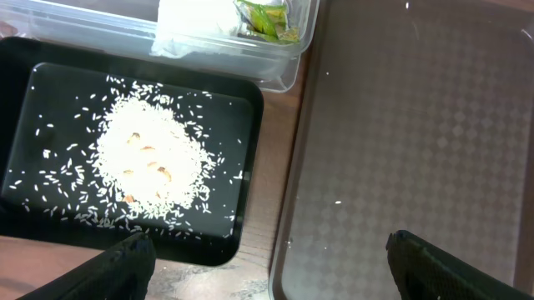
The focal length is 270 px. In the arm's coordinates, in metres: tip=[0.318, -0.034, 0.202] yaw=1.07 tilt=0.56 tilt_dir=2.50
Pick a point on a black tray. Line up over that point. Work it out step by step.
Black tray: pixel (52, 74)
Where the gripper would land: (250, 198)
Gap right in the picture ≈ -0.224 m
Gap up in the picture ≈ 0.135 m
Picture right, in the arm's axes = (cos(yaw), sin(yaw)) = (cos(1.07), sin(1.07)) = (0.480, 0.877)
Picture up, in the arm's axes = (-sin(yaw), cos(yaw)) = (-0.877, 0.480)
Move = gap right × picture right + gap up × picture up = -0.224 × (0.480, 0.877) + 0.135 × (-0.877, 0.480) = (-0.226, -0.132) m
New position = tip + move = (0.318, -0.034) + (-0.226, -0.132) = (0.092, -0.166) m
Length of the move = √((-0.226)² + (-0.132)²) = 0.262 m
Already lined up (within 0.02 m)? 0.262 ≥ 0.02, so no
